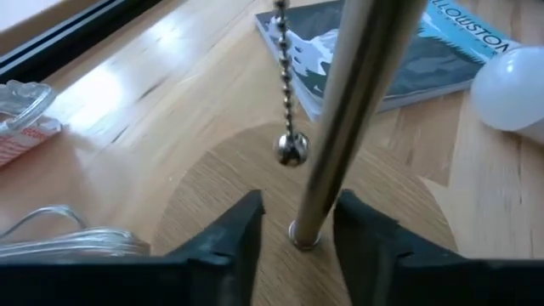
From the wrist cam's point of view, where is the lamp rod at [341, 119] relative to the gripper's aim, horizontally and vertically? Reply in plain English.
0.6 centimeters to the right and 4.1 centimeters up, then it's aligned.

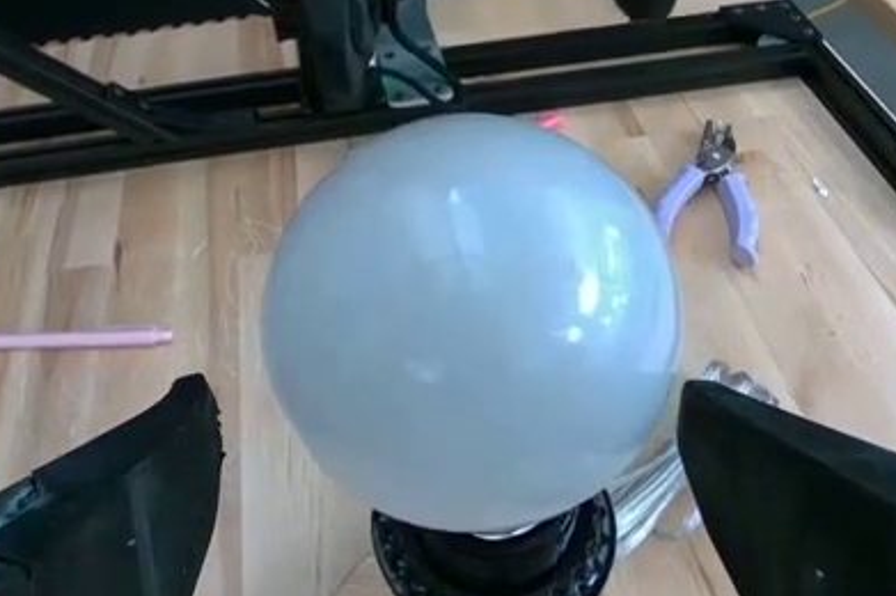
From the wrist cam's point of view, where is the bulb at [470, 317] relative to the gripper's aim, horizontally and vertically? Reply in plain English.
0.0 centimeters to the right and 2.0 centimeters up, then it's aligned.

